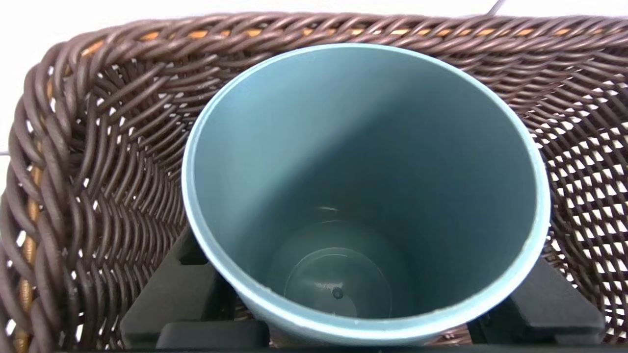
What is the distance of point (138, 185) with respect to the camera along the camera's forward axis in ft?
0.481

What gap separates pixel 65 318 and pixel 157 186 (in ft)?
0.251

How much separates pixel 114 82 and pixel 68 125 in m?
0.028

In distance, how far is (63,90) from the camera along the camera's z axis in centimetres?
10.8

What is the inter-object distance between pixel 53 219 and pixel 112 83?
0.057 meters

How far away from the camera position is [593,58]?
169 millimetres

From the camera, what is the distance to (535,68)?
6.59 inches

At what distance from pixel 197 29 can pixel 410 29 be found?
9.1 cm

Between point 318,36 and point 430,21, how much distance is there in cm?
5.3

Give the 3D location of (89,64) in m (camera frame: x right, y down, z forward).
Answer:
(-0.081, -0.041, 0.113)

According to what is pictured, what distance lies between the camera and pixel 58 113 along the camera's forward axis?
10.5 cm

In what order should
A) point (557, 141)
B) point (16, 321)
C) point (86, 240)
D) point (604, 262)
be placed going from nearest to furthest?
point (16, 321) < point (86, 240) < point (604, 262) < point (557, 141)

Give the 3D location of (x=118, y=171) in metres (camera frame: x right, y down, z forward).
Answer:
(-0.081, -0.003, 0.131)

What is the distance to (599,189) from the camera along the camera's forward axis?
0.639 ft

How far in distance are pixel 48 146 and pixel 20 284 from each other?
0.042 m

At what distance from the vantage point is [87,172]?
0.116 metres

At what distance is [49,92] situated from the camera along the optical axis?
10.7 centimetres

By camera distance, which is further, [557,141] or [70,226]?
[557,141]

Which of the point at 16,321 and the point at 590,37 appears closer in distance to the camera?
the point at 16,321

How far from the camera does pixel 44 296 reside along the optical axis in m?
0.090

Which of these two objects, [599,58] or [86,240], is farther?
[599,58]

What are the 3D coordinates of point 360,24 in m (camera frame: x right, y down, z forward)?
(0.020, -0.067, 0.136)

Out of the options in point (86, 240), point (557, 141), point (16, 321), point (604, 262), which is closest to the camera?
point (16, 321)
